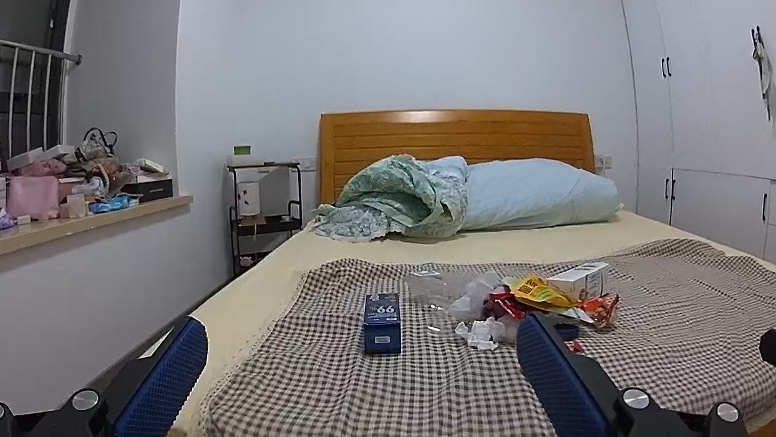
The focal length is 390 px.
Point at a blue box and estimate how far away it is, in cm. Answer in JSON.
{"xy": [383, 323], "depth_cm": 58.5}
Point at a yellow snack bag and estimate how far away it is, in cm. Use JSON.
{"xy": [541, 291], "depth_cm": 56.1}
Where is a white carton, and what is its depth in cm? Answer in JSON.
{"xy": [581, 277], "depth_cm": 71.1}
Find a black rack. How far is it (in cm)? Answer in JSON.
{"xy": [266, 216], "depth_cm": 219.8}
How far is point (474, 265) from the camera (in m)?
1.087
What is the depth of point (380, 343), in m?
0.582
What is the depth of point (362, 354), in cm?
58.1
